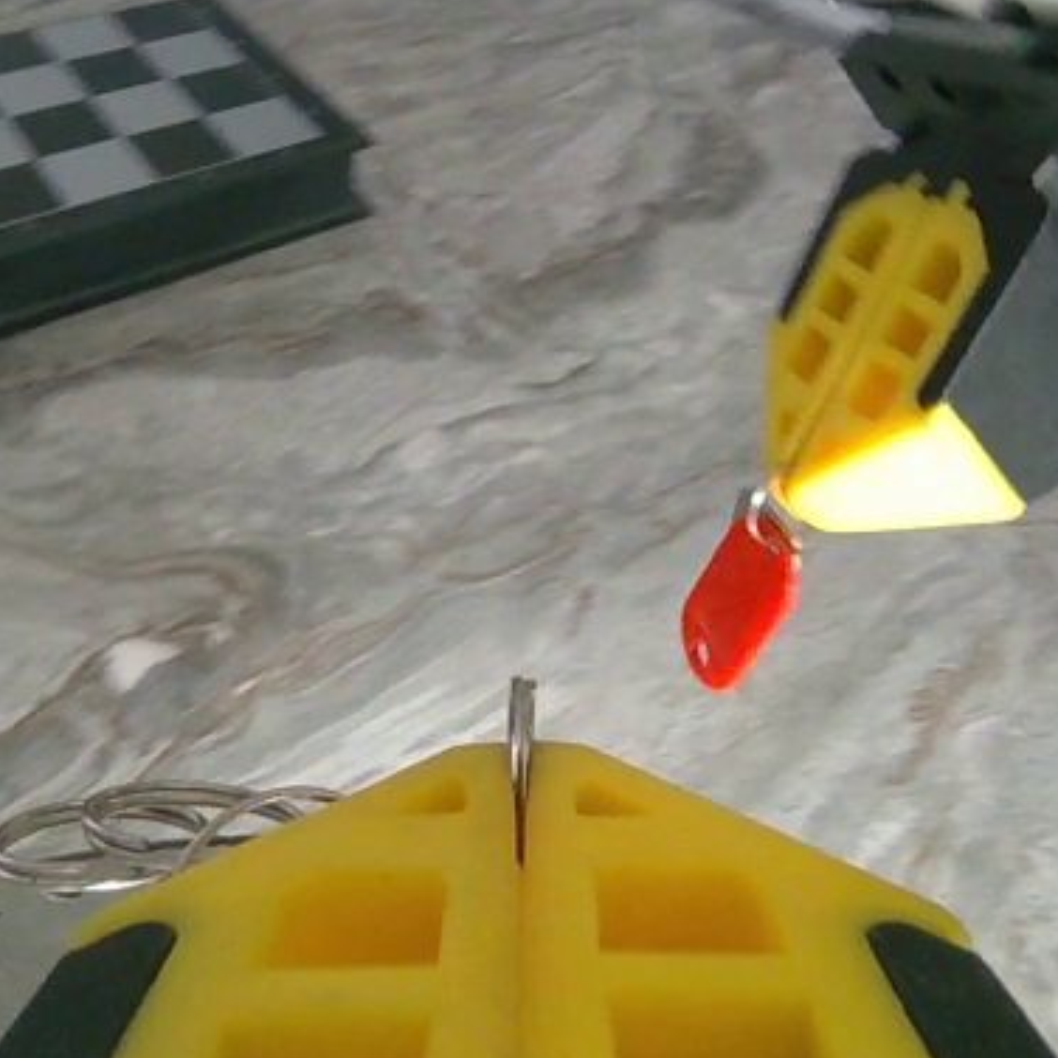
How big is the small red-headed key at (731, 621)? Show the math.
Actual size: about 3.8 cm
Edges: (701, 681), (785, 519)
Size in the image = sqrt((785 - 701)^2 + (681 - 519)^2) = 182 px
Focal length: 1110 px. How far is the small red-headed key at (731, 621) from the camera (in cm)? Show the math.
Depth = focal length * actual size / size in the image = 1110 * 3.8 / 182 = 23.2 cm
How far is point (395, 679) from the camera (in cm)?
35.9
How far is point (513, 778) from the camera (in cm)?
8.2
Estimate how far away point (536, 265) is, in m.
0.523
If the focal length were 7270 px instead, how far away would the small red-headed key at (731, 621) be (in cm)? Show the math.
Depth = focal length * actual size / size in the image = 7270 * 3.8 / 182 = 151.8 cm
